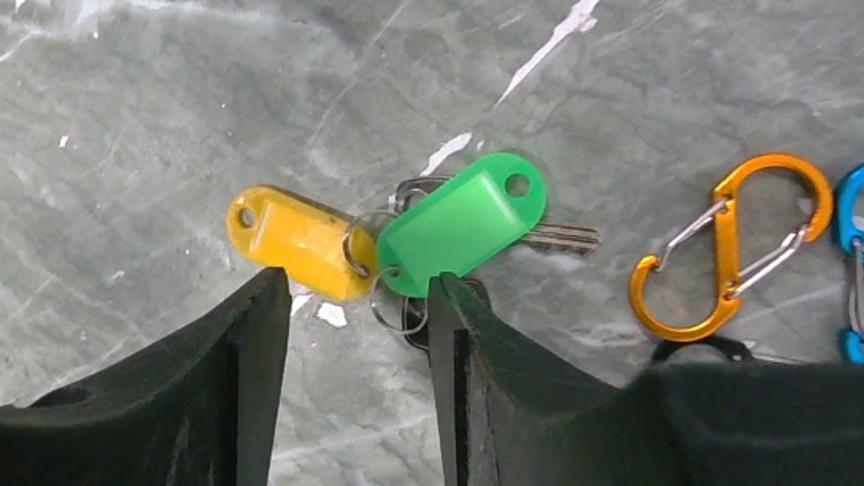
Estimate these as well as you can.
Operator: To drag the orange carabiner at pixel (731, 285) toward the middle of the image, which side of it do you hold, left or right?
Robot: left
Operator: To shift the view from the green tag at pixel (491, 202) toward the orange carabiner, should the camera pan left or right?
Robot: right
Operator: Would a robot be mistaken if it reported that the yellow tag at pixel (277, 229) appears right of the green tag at pixel (491, 202) in the camera image?
Robot: yes
Operator: If paint floods the photo upward from the bottom, does the green tag at pixel (491, 202) stay clear of it longer than the orange carabiner?
Robot: yes
Operator: Picture a shutter sliding up over the image from the bottom. Which gets covered first: the orange carabiner or the green tag at pixel (491, 202)?
Robot: the orange carabiner
